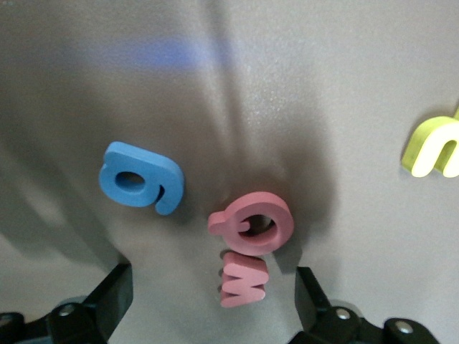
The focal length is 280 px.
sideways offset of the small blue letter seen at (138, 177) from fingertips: left by 3 cm
